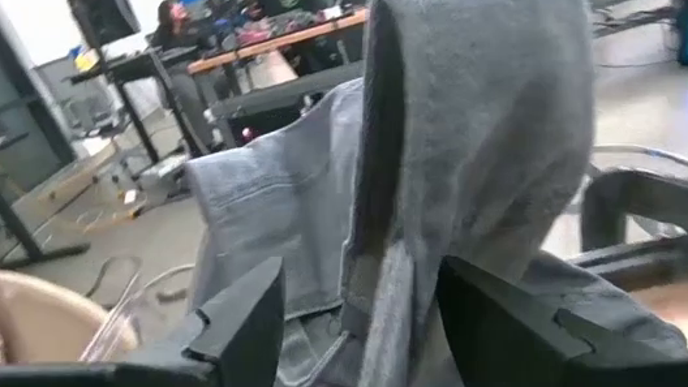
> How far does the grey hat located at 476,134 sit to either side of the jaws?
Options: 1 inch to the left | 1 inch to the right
1 inch to the right
